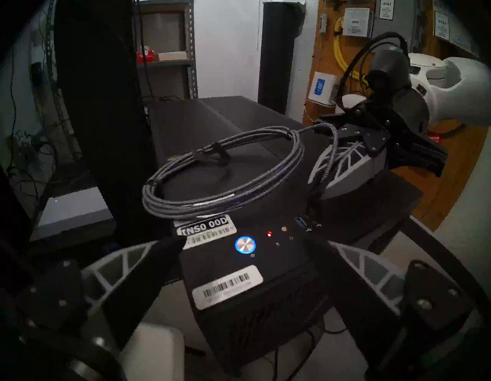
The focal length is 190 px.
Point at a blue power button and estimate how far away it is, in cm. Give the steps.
Position in the image: (244, 244)
Opposite edges: (234, 245), (256, 245)
Size in the image = 256 − 234 = 22 px
Physical size ≈ 1.8 cm
Distance = focal length × physical size ÷ size in the image = 190 × 1.8 ÷ 22 = 15.5 cm
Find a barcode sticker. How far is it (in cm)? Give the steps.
Position in the image: (237, 282)
Opposite edges: (194, 300), (259, 273)
Size in the image = √((259 − 194)² + (300 − 273)²) = 70 px
Physical size ≈ 5.1 cm
Distance = focal length × physical size ÷ size in the image = 190 × 5.1 ÷ 70 = 13.8 cm
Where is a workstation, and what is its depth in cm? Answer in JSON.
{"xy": [236, 212], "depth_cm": 19.1}
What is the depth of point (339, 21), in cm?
95.3
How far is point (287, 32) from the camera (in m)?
1.31
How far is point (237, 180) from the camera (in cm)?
23.6
